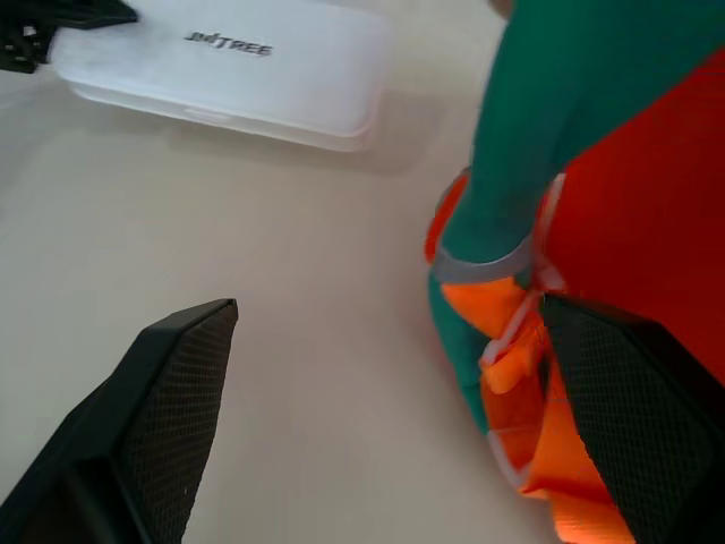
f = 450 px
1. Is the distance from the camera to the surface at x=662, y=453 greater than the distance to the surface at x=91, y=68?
Nope.
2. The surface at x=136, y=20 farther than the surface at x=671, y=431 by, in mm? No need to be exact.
Subtracting the depth of the surface at x=671, y=431 from that of the surface at x=136, y=20 gives 199mm.
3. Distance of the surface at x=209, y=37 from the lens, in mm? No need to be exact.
The camera sees the surface at x=209, y=37 at a depth of 268mm.
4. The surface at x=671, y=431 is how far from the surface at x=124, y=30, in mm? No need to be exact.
The vector from the surface at x=124, y=30 to the surface at x=671, y=431 has a length of 311mm.
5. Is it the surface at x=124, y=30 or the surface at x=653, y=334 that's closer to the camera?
Of the surface at x=124, y=30 and the surface at x=653, y=334, the shallower in depth is the surface at x=653, y=334.
